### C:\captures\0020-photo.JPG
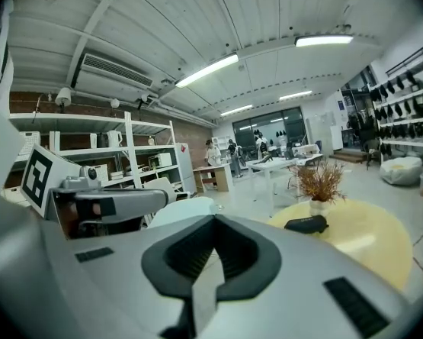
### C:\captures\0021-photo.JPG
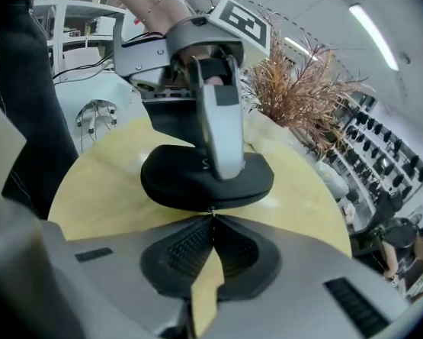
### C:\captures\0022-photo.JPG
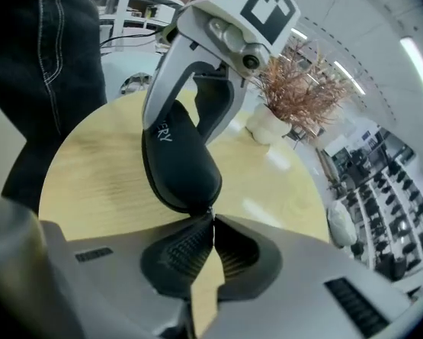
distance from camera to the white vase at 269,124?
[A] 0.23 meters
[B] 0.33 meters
A

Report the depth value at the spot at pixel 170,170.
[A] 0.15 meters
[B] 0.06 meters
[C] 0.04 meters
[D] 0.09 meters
D

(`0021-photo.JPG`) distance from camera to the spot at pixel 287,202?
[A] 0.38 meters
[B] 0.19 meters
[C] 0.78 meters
B

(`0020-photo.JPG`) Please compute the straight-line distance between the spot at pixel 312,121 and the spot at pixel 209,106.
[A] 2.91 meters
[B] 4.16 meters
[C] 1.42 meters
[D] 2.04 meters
B

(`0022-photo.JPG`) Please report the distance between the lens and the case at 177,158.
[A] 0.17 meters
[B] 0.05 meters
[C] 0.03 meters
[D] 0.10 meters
D

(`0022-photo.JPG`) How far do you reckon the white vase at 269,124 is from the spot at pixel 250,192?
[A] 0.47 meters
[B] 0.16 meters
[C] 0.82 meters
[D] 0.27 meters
B

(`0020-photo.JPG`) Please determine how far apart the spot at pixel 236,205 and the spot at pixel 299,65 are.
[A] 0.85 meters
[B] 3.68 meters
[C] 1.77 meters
B

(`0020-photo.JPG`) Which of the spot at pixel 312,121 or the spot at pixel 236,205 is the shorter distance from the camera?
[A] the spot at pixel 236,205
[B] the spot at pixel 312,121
A

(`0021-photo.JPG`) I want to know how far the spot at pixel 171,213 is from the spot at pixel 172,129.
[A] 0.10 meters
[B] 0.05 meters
A

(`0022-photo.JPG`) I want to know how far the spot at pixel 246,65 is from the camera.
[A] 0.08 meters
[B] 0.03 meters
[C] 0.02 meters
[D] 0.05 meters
A

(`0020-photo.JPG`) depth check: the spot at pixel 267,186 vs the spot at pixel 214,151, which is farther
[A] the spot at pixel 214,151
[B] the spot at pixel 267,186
A

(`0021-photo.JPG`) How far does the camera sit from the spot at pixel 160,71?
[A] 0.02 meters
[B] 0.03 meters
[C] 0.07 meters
C

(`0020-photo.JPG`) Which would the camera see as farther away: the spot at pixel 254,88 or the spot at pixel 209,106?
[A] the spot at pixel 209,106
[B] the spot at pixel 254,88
A

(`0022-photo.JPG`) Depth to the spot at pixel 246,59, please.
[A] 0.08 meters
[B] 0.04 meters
A

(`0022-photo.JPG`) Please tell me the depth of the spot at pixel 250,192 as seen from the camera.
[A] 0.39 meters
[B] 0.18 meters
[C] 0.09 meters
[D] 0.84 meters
B

